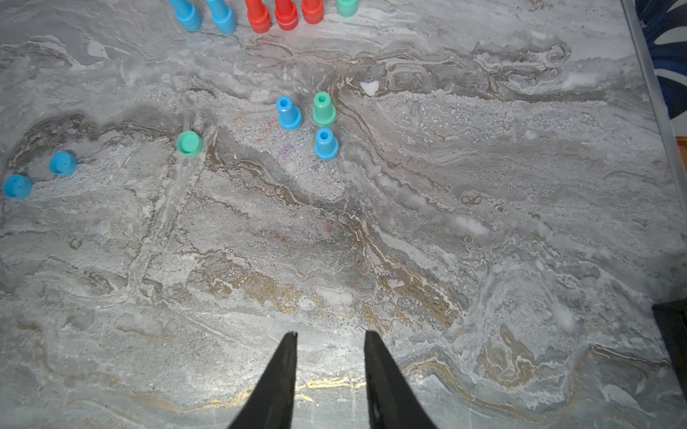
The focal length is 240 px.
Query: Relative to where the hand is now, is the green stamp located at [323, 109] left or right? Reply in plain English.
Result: Going by the photo, left.
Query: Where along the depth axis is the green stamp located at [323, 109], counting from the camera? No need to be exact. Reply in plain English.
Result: That's 25 cm.
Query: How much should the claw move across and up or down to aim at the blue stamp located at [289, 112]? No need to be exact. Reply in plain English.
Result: Approximately 5 cm left and 6 cm up.
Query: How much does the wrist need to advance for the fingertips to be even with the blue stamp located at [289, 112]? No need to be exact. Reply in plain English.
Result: The blue stamp located at [289, 112]: 20 cm.
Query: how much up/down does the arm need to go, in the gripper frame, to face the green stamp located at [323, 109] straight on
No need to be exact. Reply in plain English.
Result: Roughly 6 cm up.
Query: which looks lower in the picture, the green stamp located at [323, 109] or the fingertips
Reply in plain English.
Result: In the picture, the fingertips appear lower than the green stamp located at [323, 109].
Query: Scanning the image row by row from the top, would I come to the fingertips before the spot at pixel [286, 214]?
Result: No.
